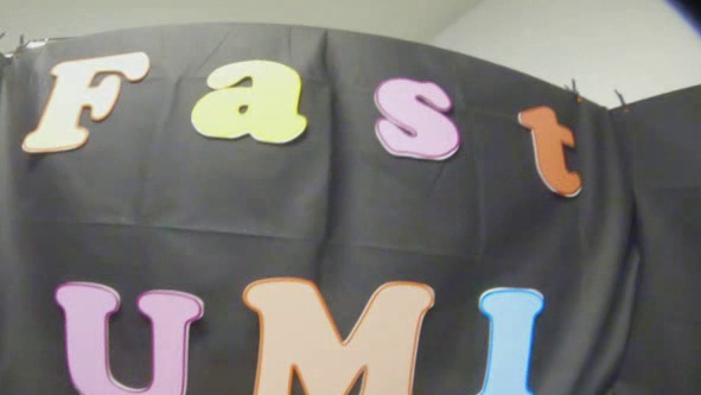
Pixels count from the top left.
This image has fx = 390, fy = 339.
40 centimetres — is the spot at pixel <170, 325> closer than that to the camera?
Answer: nope
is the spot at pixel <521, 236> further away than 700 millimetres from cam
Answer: yep
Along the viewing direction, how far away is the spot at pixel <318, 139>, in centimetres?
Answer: approximately 84.5 centimetres
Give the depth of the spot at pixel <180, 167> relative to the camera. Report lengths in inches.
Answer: approximately 30.0 inches
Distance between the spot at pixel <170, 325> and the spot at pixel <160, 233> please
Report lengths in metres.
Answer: approximately 0.215 metres
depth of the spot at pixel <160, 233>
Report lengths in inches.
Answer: approximately 27.6 inches
